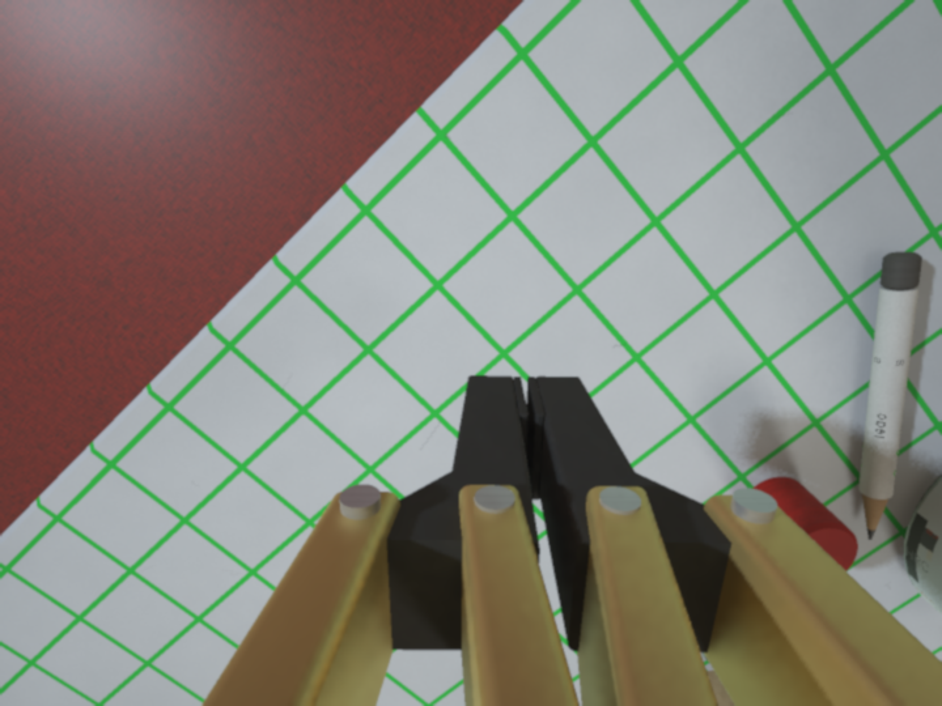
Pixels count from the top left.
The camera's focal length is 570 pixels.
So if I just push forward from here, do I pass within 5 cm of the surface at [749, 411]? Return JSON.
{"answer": false}
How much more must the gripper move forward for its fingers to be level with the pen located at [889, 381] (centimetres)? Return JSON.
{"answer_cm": 6.1}
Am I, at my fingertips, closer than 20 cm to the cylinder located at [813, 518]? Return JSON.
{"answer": true}
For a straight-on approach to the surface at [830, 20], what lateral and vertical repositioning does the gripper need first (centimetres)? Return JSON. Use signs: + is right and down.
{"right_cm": 8.2, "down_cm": -7.6}
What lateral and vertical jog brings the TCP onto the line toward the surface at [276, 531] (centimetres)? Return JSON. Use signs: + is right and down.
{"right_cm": -7.5, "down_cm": 7.5}
